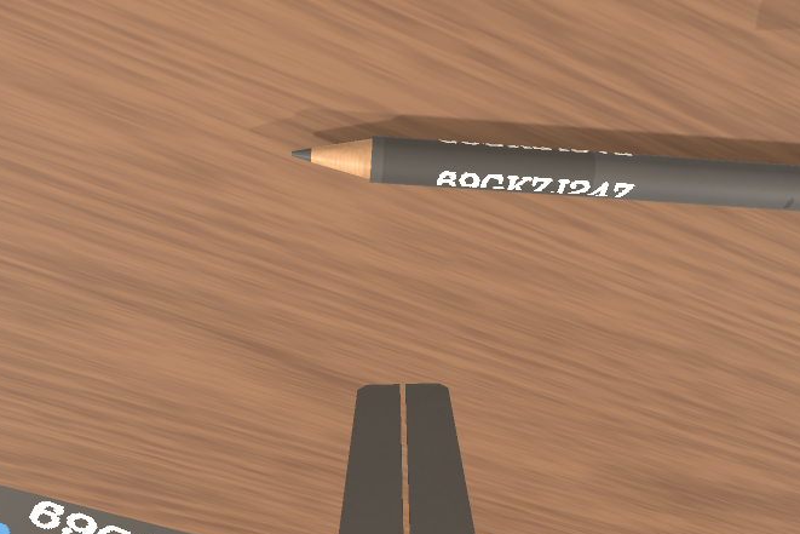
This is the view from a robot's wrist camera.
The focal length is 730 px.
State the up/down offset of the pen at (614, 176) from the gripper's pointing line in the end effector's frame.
0.01 m up
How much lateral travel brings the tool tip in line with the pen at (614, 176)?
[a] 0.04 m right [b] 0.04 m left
a
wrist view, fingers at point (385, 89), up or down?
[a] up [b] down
a
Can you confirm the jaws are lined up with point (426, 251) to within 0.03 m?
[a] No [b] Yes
b
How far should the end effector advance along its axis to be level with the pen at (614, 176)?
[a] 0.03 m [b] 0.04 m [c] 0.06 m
c
